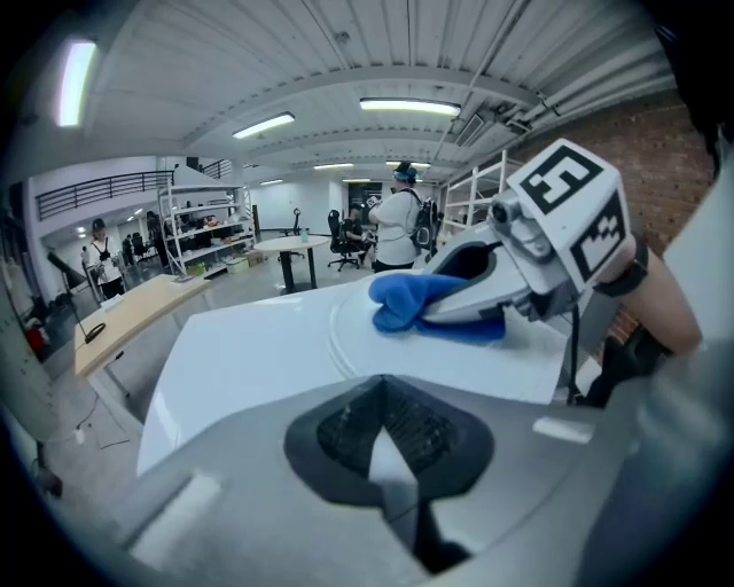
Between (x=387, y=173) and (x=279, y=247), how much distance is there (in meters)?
4.292

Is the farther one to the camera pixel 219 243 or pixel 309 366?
pixel 219 243

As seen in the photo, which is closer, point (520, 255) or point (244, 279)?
point (520, 255)

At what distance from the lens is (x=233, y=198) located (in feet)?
10.640

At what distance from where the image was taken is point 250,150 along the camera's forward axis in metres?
3.014

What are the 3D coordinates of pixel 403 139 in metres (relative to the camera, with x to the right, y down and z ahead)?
(0.590, -3.085, 2.801)

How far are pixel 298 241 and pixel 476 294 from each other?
7.711 feet

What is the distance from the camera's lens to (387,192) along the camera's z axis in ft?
15.750

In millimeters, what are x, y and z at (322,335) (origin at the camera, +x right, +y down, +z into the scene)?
(-49, 43, 158)

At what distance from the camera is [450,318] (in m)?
0.141

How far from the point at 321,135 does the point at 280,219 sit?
3.310m

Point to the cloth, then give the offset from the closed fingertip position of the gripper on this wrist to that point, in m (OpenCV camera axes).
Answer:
(405, 302), offset (0.017, -0.044, 0.027)

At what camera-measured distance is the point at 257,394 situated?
0.383 ft

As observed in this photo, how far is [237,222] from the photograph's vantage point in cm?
313.5

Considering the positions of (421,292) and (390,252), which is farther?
(390,252)

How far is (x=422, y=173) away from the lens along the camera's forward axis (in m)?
4.424

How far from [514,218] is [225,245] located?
4.484m

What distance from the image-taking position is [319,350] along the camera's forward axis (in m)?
0.146
